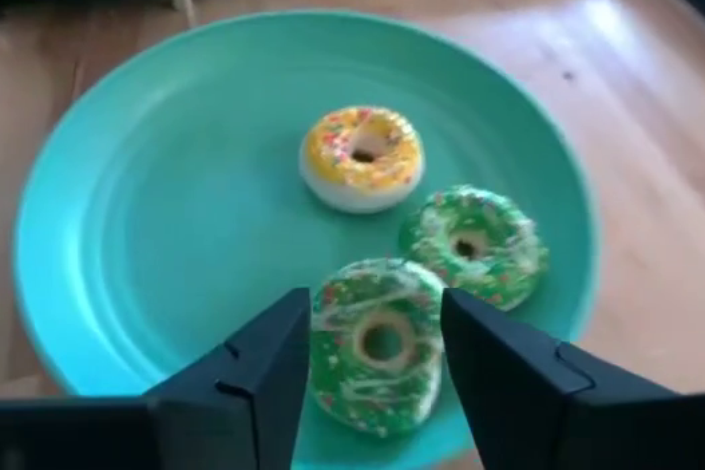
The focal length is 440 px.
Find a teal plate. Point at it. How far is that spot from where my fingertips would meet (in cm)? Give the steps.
Where the fingertips would meet: pixel (385, 306), depth ≈ 10.9 cm
Teal plate: pixel (161, 217), depth ≈ 16.8 cm
Forward = object depth − fingertip depth = 16.8 − 10.9 = 5.9 cm
Right of the fingertips ≈ -8.0 cm
Down from the fingertips ≈ -2.4 cm
Straight-line distance = √(forward² + right² + down²) = √(5.9² + (-8.0)² + (-2.4)²) = 10.2 cm
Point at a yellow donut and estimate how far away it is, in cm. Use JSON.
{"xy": [361, 157], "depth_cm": 17.1}
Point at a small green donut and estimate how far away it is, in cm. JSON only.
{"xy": [377, 339], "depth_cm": 12.6}
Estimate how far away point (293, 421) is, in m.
0.087
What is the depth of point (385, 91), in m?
0.204
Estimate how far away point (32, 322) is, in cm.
12.4
